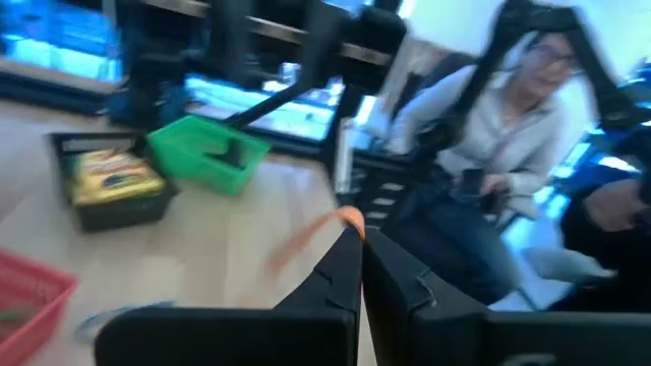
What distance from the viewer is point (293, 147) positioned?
27.37 inches

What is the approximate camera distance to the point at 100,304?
0.311 meters

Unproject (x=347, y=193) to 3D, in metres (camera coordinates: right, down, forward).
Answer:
(0.036, 0.014, 0.643)

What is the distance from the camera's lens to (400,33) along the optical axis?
0.240m

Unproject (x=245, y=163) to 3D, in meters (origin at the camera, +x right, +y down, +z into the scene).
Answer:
(-0.140, -0.039, 0.555)

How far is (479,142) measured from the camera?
1068mm

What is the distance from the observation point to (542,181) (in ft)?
3.545

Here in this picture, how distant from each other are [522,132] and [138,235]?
109.5 centimetres

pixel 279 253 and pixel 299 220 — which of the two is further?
pixel 299 220

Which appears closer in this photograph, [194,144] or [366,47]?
[366,47]

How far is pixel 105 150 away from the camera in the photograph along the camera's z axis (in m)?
0.435

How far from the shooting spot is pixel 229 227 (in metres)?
0.458

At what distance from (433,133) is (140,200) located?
58.7 centimetres

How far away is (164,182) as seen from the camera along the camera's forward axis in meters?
0.421

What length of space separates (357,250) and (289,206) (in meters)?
0.465

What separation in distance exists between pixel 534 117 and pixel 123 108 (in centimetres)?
111.5

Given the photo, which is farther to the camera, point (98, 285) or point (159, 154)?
point (159, 154)
